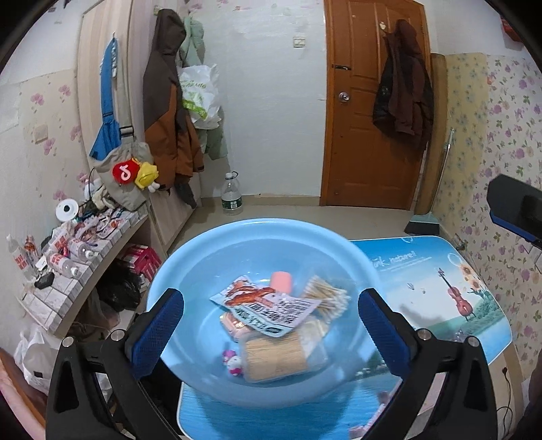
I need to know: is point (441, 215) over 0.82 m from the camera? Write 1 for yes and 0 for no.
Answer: 1
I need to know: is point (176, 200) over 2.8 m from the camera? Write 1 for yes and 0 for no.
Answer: 0
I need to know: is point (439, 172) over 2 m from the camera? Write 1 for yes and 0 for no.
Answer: 0
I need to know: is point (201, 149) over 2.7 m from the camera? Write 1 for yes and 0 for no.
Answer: 0
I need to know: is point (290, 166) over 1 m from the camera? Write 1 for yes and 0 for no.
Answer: 1
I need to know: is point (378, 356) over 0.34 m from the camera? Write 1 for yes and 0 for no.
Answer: 0
